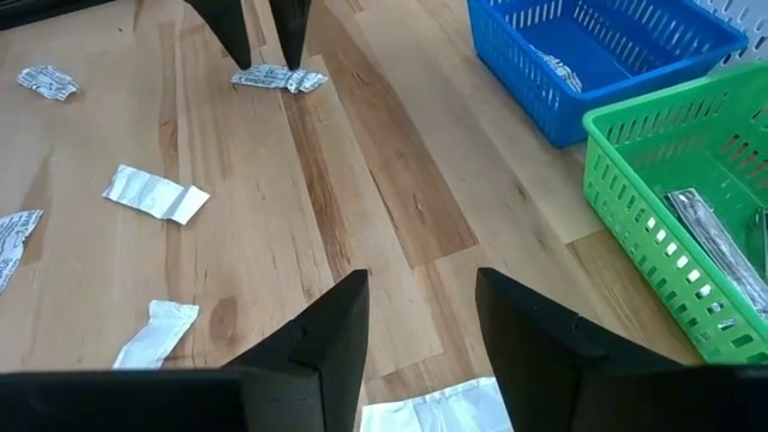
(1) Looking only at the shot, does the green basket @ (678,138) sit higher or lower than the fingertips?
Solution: higher
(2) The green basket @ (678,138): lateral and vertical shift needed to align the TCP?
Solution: right 15.9 cm, then up 1.8 cm
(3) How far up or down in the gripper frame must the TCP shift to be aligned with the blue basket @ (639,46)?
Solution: up 7.2 cm
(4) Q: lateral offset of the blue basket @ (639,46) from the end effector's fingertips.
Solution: right 16.7 cm
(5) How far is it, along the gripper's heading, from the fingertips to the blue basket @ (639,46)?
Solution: 20.9 cm
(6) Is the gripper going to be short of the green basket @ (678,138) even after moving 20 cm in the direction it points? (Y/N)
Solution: N
